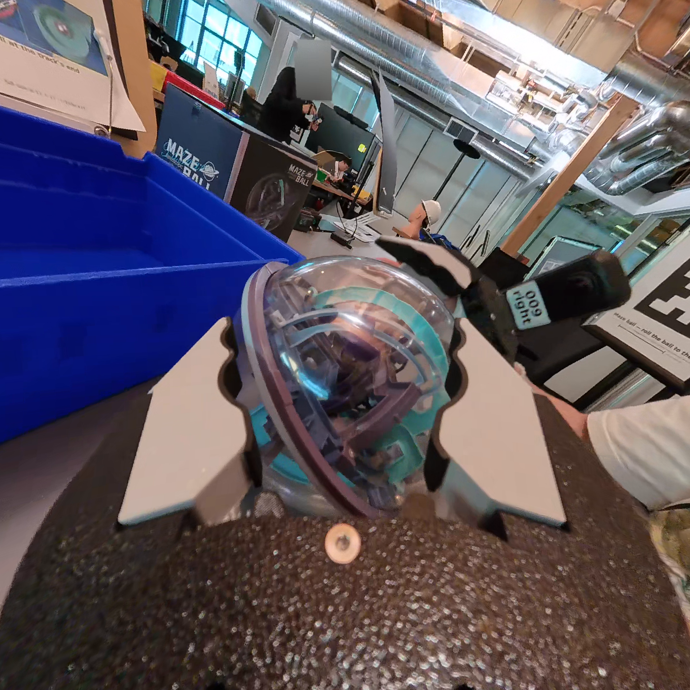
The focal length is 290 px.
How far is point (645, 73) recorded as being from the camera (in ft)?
7.983

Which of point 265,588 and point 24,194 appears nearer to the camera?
point 265,588

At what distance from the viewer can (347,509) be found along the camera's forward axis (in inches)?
4.37

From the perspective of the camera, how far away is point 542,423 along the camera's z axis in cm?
7.8

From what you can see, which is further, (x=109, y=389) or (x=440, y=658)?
(x=109, y=389)

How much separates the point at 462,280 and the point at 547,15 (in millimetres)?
3909

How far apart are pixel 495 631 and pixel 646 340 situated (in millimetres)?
841

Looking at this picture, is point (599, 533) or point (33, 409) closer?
point (599, 533)

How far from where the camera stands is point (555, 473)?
0.066 meters

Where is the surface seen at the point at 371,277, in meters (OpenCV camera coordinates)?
(0.016, -0.039, 0.168)

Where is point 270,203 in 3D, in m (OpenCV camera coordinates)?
(-0.122, -0.233, 0.477)

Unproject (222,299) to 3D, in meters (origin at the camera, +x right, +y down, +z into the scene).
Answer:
(-0.090, -0.033, 0.212)

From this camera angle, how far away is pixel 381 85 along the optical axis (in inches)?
41.36

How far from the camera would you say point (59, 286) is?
11.0 cm

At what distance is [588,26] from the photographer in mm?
2428

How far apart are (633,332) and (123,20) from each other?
96.5 centimetres

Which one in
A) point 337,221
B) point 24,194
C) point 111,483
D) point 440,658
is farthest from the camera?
point 337,221

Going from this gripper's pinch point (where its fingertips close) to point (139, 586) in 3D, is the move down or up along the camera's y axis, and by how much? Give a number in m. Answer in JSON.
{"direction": "down", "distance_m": 0.052}

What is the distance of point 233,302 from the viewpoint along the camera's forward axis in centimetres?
22.9

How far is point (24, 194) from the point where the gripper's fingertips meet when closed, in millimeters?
300

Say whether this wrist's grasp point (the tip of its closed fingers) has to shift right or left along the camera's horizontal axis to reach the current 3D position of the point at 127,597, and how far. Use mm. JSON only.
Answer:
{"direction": "left", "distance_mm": 33}

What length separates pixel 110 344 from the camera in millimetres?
154

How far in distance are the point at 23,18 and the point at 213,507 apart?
396 millimetres

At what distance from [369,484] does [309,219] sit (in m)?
0.847

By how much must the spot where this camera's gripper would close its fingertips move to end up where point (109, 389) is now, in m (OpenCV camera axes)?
(-0.148, 0.042, 0.028)

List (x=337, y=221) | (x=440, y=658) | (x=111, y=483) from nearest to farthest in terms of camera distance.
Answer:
1. (x=440, y=658)
2. (x=111, y=483)
3. (x=337, y=221)

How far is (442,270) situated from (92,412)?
0.256 metres
